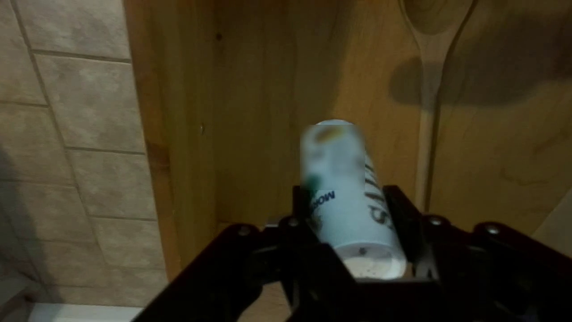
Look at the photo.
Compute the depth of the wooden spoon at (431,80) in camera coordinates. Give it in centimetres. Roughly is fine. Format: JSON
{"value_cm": 28}
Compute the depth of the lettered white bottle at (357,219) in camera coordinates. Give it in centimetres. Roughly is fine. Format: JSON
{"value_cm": 14}
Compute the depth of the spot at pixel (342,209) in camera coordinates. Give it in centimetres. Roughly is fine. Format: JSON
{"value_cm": 15}
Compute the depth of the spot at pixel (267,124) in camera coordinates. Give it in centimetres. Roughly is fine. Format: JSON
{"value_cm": 32}
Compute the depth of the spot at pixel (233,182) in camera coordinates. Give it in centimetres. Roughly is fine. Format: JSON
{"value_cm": 36}
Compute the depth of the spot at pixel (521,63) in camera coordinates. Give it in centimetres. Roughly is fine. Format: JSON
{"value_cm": 28}
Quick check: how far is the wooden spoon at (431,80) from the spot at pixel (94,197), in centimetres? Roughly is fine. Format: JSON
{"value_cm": 121}
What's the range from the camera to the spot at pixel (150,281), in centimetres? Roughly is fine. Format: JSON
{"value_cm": 148}
